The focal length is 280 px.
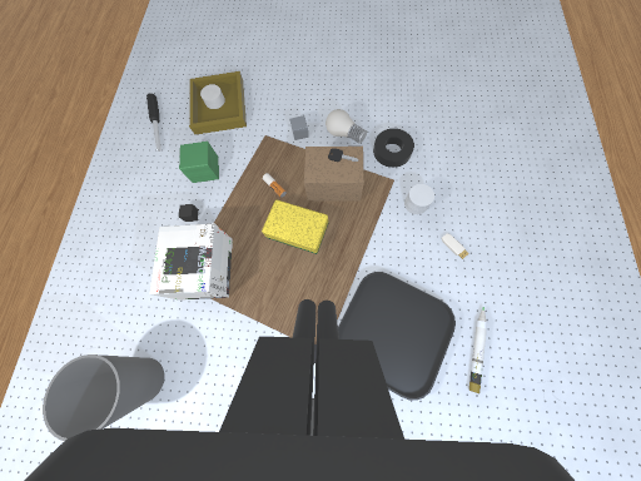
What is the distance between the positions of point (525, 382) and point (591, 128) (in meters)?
0.465

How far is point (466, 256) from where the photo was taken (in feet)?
1.444

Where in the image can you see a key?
(339, 155)

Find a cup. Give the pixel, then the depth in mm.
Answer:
[95,392], 362 mm

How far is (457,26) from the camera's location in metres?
0.594

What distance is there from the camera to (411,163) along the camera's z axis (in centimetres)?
49.7

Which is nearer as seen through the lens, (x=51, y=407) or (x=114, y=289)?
(x=51, y=407)

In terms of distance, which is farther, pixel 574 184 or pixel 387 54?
pixel 387 54

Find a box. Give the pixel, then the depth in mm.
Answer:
(192, 262), 381 mm

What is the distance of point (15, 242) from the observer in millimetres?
1549

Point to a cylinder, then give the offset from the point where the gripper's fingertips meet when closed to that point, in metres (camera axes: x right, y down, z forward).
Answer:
(418, 198), offset (0.158, -0.106, 0.296)

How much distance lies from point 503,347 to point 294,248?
34.1 cm

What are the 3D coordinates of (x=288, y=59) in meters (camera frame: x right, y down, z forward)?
(-0.068, -0.386, 0.590)

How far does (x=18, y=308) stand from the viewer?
1430 millimetres

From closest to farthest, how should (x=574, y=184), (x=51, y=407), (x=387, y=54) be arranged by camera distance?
(x=51, y=407) → (x=574, y=184) → (x=387, y=54)

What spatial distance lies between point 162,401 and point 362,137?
519mm

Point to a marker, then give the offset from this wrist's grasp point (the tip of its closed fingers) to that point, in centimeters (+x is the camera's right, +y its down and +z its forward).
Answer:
(478, 353), offset (22.2, 11.8, 24.1)

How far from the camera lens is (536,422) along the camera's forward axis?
0.367m

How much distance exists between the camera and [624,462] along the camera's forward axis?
349 millimetres

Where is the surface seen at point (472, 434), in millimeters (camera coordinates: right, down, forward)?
(202, 256, 367)

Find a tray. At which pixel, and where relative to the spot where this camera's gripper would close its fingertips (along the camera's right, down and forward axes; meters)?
(401, 331), offset (0.121, 0.095, 0.265)

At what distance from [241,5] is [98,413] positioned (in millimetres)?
832

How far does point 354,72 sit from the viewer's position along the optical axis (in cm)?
57.0
